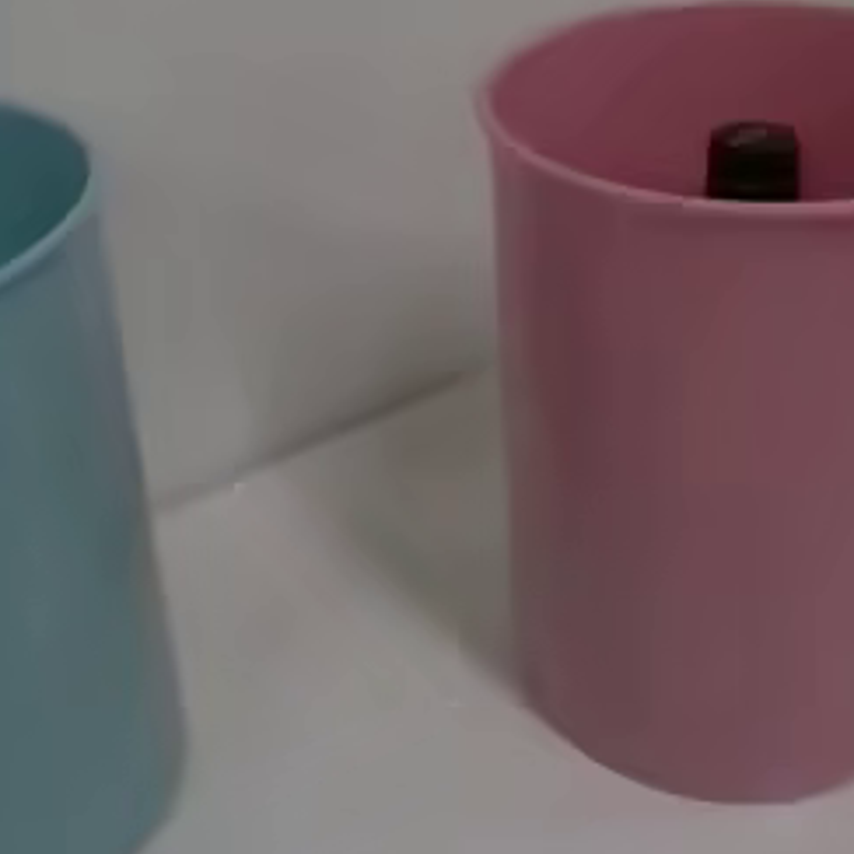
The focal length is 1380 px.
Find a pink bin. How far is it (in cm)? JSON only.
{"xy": [726, 495], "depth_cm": 38.6}
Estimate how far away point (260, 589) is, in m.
0.558
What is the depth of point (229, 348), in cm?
58.8
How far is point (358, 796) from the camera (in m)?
0.465
